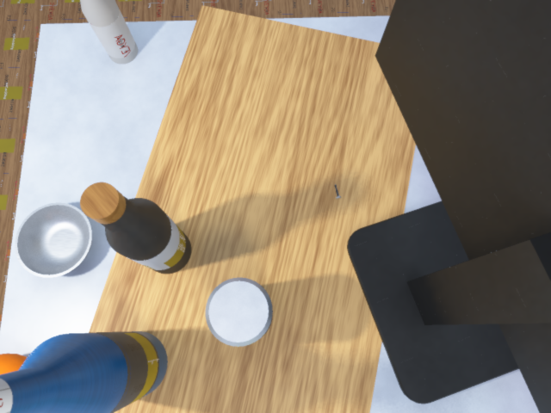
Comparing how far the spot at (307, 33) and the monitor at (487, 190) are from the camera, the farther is the spot at (307, 33).
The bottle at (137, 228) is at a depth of 15.3 inches.
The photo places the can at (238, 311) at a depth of 16.6 inches.
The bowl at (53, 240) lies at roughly 22.1 inches from the camera.
